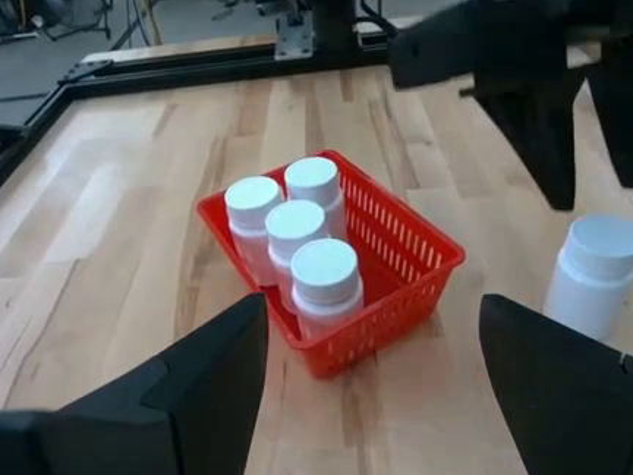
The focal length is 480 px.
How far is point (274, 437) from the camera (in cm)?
25.7
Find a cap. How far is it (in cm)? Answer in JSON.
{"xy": [323, 266], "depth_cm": 24.9}
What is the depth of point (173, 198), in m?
0.437
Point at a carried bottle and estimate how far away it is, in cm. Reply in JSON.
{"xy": [314, 178], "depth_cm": 31.2}
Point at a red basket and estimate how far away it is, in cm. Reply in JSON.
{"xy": [411, 257], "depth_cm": 31.2}
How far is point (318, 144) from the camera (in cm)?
48.6
